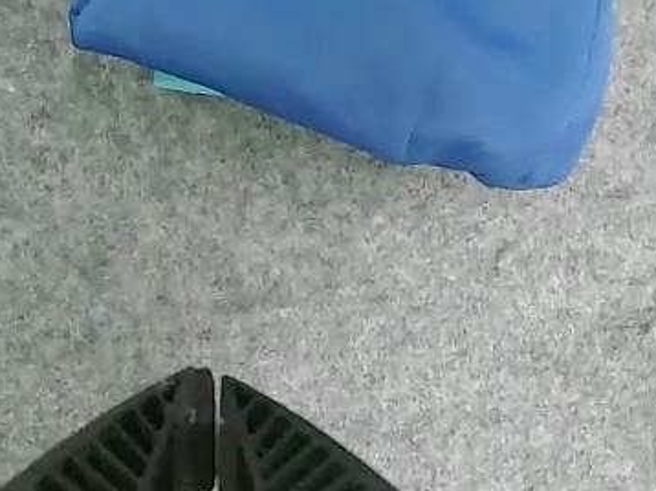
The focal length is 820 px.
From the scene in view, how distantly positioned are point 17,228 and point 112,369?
0.051 m

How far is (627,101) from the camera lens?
11.95 inches

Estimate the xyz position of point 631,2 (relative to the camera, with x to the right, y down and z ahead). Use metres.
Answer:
(0.106, -0.085, 0.301)

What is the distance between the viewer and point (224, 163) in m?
0.255

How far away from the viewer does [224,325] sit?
0.259 metres

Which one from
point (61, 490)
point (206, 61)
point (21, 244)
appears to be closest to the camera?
point (61, 490)

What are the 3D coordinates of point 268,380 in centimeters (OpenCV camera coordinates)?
(-1.9, 4.4, 26.6)

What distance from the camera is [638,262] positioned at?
310 mm

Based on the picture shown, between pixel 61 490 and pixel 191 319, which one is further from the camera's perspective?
pixel 191 319

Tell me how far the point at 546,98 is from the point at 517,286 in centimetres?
8.0

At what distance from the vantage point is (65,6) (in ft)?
0.773

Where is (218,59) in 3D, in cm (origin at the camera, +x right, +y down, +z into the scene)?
(-2.8, -4.8, 21.3)

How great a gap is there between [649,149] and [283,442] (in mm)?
239

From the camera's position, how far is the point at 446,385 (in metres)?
0.288

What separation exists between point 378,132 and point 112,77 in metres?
0.081

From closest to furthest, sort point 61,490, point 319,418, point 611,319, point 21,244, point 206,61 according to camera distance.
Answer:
1. point 61,490
2. point 206,61
3. point 21,244
4. point 319,418
5. point 611,319

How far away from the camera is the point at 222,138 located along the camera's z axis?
0.254 m

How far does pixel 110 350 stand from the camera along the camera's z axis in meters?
0.248

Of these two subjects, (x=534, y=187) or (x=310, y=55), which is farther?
(x=534, y=187)

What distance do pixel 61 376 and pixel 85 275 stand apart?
31 millimetres

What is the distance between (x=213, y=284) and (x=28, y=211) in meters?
0.060

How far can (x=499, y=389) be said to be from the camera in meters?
0.295
